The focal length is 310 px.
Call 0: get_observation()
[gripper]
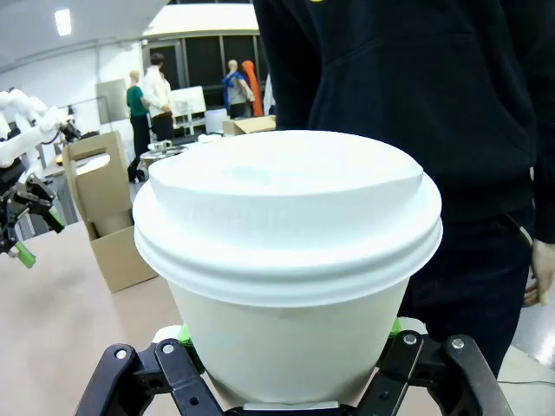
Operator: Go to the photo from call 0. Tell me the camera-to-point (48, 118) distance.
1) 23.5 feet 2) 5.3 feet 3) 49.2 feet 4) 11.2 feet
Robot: 2
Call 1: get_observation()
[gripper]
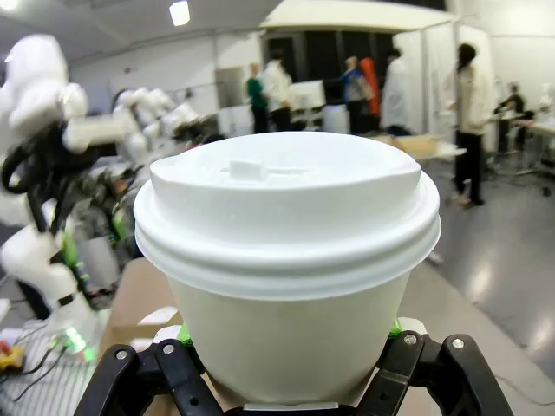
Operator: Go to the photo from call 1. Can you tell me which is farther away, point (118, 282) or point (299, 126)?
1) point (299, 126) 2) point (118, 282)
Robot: 1
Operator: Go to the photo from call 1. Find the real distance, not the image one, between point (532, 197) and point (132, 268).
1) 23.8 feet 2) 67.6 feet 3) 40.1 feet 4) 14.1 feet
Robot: 4
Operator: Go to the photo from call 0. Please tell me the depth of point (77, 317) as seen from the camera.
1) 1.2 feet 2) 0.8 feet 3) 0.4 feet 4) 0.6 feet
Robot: 1
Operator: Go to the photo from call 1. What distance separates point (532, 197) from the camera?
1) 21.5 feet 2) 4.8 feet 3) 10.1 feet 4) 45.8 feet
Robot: 3
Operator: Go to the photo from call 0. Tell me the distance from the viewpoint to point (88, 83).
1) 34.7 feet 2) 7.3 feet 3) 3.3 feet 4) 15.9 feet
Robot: 4
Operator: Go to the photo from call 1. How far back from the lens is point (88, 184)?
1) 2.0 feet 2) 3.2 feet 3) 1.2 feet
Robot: 3
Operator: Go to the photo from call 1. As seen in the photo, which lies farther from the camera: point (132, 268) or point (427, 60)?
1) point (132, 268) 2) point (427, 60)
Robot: 2
